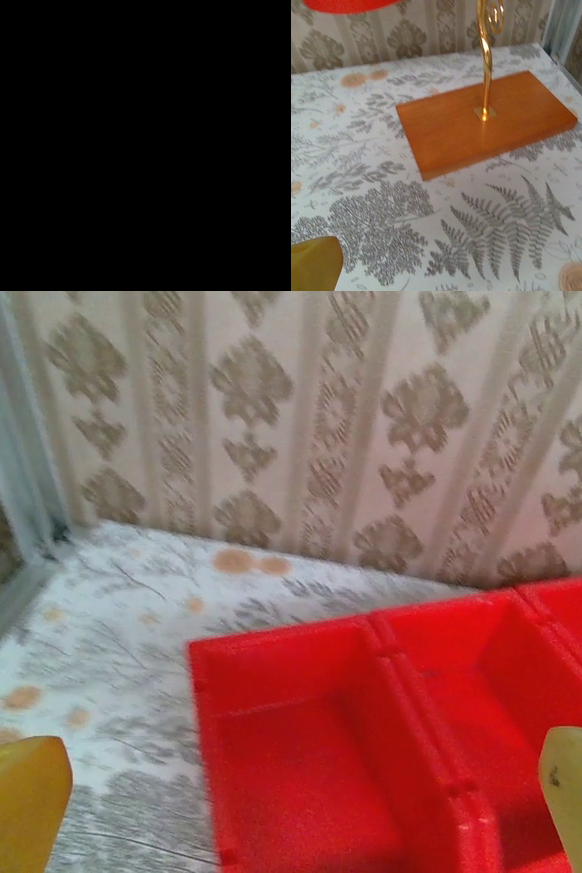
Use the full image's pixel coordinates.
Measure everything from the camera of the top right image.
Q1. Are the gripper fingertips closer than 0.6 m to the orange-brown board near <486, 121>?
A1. Yep.

